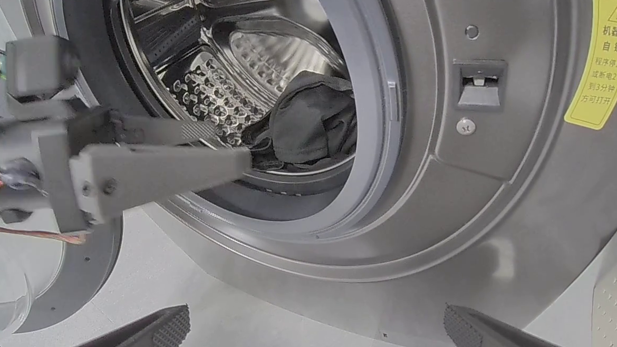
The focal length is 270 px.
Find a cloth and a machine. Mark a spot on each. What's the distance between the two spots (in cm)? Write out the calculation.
Cloth: pixel (311, 124), depth ≈ 30.6 cm
Machine: pixel (442, 65), depth ≈ 10.0 cm
Gap in the image plane ≈ 5.3 cm
Depth gap = 30.6 - 10.0 = 20.6 cm
Distance = sqrt(gap in the image plane^2 + depth gap^2) = sqrt(5.3^2 + 20.6^2) = 21.3 cm
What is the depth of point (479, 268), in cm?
17.2
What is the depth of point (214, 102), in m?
0.511
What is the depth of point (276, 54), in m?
0.466
